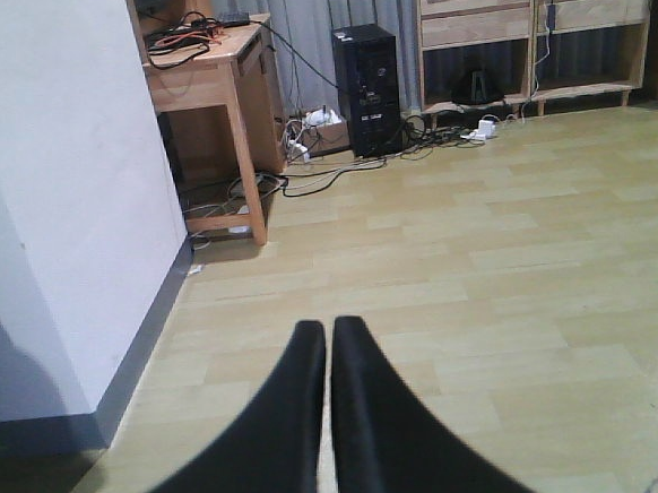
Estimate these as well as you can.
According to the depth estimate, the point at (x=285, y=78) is 3.3 metres from the camera.
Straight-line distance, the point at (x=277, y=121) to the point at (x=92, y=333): 1.8 metres.
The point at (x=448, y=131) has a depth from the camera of 3.0 metres.
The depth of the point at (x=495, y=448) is 1.2 metres.
